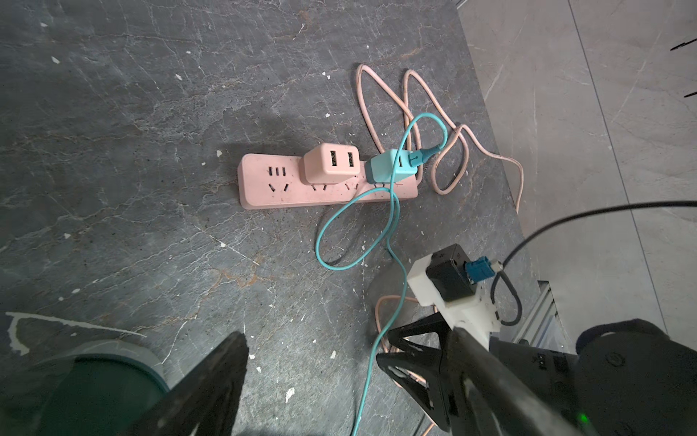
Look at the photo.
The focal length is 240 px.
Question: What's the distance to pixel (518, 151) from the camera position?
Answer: 62 cm

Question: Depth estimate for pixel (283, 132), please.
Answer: 26 cm

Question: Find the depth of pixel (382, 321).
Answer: 30 cm

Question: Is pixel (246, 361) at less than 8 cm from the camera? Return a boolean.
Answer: False

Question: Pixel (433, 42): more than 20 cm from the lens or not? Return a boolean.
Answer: True

